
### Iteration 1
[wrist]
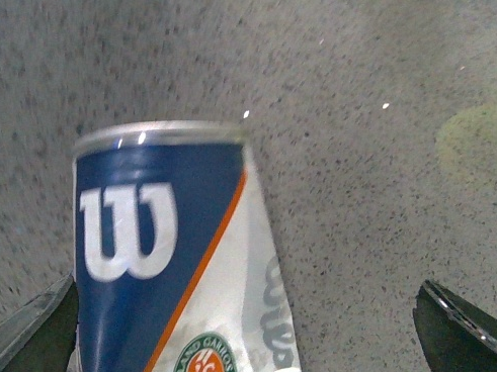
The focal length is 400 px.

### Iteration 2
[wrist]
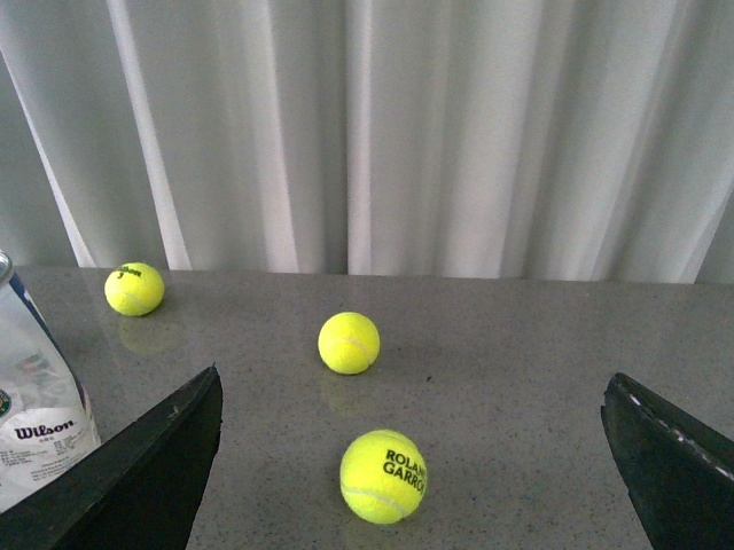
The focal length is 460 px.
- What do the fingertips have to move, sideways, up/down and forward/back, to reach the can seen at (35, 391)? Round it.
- 21 cm left, 13 cm down, 13 cm forward
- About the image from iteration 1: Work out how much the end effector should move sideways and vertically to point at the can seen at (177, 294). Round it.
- 2 cm left, 2 cm down
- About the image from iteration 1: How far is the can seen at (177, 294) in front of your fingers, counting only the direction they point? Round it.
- 2 cm
